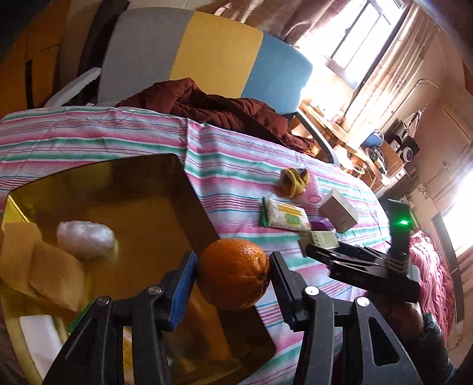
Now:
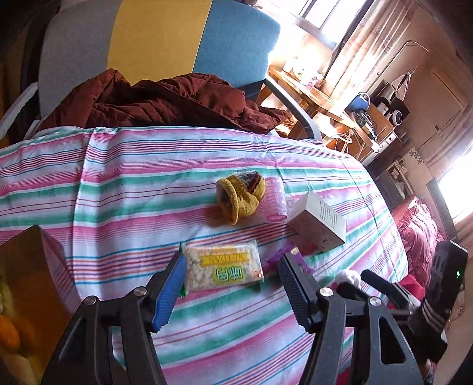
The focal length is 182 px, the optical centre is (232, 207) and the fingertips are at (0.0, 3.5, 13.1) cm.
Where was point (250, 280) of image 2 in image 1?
[303, 228]
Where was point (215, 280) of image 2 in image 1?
[286, 220]
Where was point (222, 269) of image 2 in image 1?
[289, 215]
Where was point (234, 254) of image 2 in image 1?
[294, 209]
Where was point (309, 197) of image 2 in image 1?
[334, 191]
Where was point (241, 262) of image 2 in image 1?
[298, 215]
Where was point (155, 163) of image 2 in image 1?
[238, 152]
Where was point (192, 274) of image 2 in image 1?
[273, 213]
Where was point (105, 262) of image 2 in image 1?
[210, 199]
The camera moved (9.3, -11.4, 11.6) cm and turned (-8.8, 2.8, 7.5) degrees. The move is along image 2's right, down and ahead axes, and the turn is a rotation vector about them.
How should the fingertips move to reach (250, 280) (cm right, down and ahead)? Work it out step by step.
Same point in image 1: (303, 228)
Lens distortion: small
Without the rotation = (303, 228) rotated by (8.8, -2.8, -7.5) degrees = (293, 191)
Parallax in y = 191 − 280 = -89 px
Pixels from centre = 191 − 207 = -16 px
Depth = (focal length × move down − pixels from centre × move ahead) / parallax = (182 × (-11.4) − (-16) × 11.6) / (-89) = (-2074.8 − (-185.6)) / (-89) = -1889.2 / (-89) = 21.2 cm
Right of the camera ≈ 2.2 cm
Down from the camera ≈ 8.9 cm
From the fingertips = (right, down, depth) − fingertips = (2.2, 8.9, 21.2) − (0.0, 3.5, 13.1) = (2.2, 5.4, 8.1) cm
Would closing now pinch that exact spot? no
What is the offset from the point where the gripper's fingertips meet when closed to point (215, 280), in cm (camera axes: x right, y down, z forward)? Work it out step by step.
Same point in image 1: (286, 220)
Lens distortion: small
Without the rotation = (286, 220) rotated by (8.8, -2.8, -7.5) degrees = (276, 186)
Parallax in y = 186 − 280 = -94 px
Pixels from centre = 186 − 207 = -21 px
Depth = (focal length × move down − pixels from centre × move ahead) / parallax = (182 × (-11.4) − (-21) × 11.6) / (-94) = (-2074.8 − (-243.6)) / (-94) = -1831.2 / (-94) = 19.5 cm
Right of the camera ≈ -2.0 cm
Down from the camera ≈ 8.3 cm
From the fingertips = (right, down, depth) − fingertips = (-2.0, 8.3, 19.5) − (0.0, 3.5, 13.1) = (-2.0, 4.8, 6.4) cm
Would closing now pinch that exact spot? no
